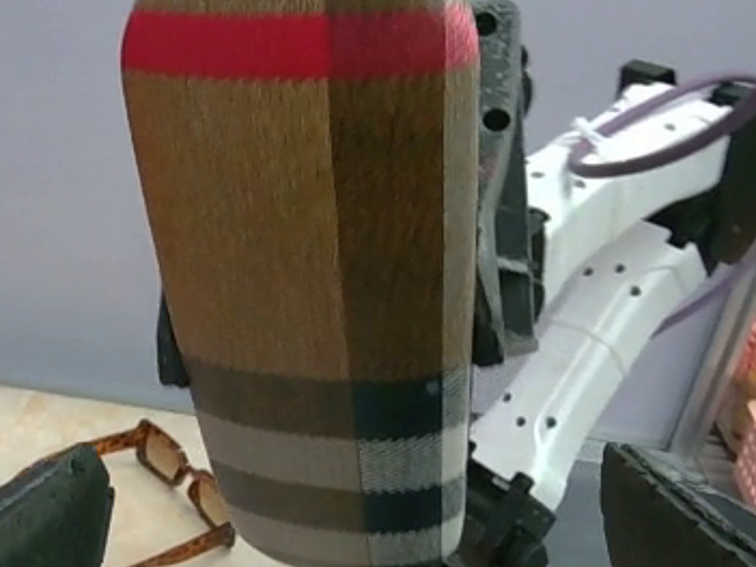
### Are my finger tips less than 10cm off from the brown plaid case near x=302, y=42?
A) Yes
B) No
A

